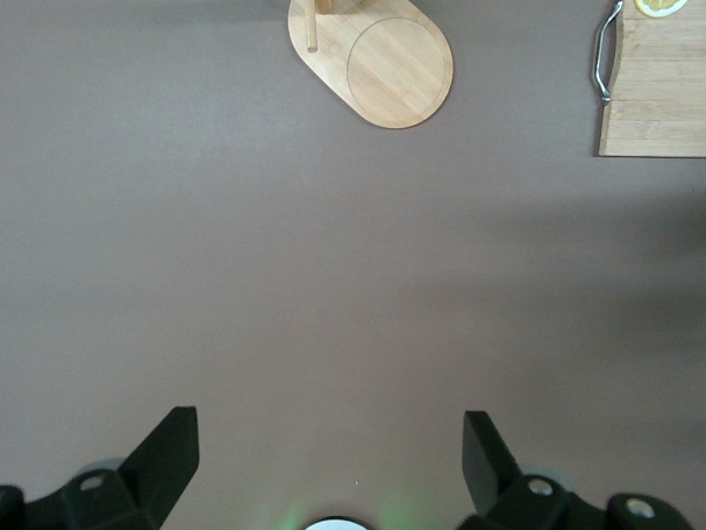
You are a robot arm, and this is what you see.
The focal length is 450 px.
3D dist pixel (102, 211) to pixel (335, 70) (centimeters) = 35.8
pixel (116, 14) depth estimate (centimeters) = 54.9
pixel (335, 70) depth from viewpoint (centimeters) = 54.5
